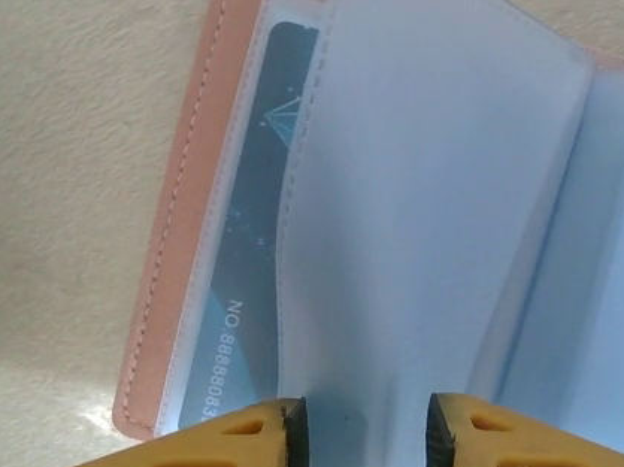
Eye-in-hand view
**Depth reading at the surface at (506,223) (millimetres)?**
112 millimeters

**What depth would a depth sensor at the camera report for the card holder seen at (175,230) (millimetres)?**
129 millimeters

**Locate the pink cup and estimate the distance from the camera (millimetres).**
No pink cup in this image

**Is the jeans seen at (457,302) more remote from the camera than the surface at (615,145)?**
Not in frame

